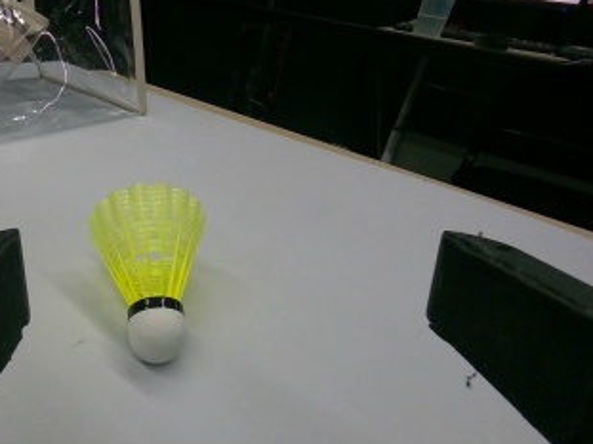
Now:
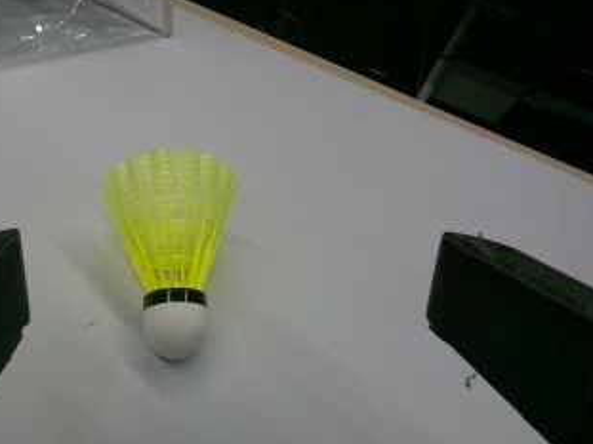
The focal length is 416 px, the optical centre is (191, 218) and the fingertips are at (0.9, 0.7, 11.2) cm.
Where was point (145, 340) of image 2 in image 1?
[130, 348]
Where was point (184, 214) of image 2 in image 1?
[159, 236]
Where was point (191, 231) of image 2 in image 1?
[166, 250]
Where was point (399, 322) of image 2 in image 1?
[373, 334]
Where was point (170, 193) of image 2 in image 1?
[147, 219]
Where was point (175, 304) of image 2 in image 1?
[155, 309]
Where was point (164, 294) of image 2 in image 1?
[145, 302]
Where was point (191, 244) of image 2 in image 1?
[167, 261]
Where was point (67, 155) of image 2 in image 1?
[55, 208]
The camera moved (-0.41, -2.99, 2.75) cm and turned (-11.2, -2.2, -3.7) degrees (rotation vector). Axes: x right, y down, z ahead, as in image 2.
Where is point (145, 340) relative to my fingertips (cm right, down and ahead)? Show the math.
Match in image 1: (130, 348)
Lens distortion: small
Without the rotation = (130, 348) rotated by (11.2, 2.2, 3.7) degrees = (143, 259)
Parallax in y = 259 - 340 = -81 px
Pixels from centre = 259 - 218 = 41 px
Depth = (focal length * move down - pixels from centre * move ahead) / parallax = (416 * (-2.99) - 41 * 2.75) / (-81) = (-1243.84 - 112.75) / (-81) = -1356.59 / (-81) = 16.7 cm
Right of the camera = (x - centre x) * depth / focal length = (145 - 191) * 16.7 / 416 = -1.8 cm
Down from the camera = (y - centre y) * depth / focal length = (340 - 218) * 16.7 / 416 = 4.9 cm
From the fingertips = (right, down, depth) - fingertips = (-1.8, 4.9, 16.7) - (0.9, 0.7, 11.2) = (-2.7, 4.2, 5.5) cm
Would closing now pinch that exact spot? no
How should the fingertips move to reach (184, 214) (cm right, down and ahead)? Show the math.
Match in image 1: (159, 236)
Lens distortion: small
Without the rotation = (159, 236) rotated by (11.2, 2.2, 3.7) degrees = (176, 153)
Parallax in y = 153 - 214 = -61 px
Pixels from centre = 153 - 218 = -65 px
Depth = (focal length * move down - pixels from centre * move ahead) / parallax = (416 * (-2.99) - (-65) * 2.75) / (-61) = (-1243.84 - (-178.75)) / (-61) = -1065.09 / (-61) = 17.5 cm
Right of the camera = (x - centre x) * depth / focal length = (184 - 191) * 17.5 / 416 = -0.3 cm
Down from the camera = (y - centre y) * depth / focal length = (214 - 218) * 17.5 / 416 = -0.2 cm
From the fingertips = (right, down, depth) - fingertips = (-0.3, -0.2, 17.5) - (0.9, 0.7, 11.2) = (-1.2, -0.9, 6.3) cm
Would closing now pinch that exact spot? no
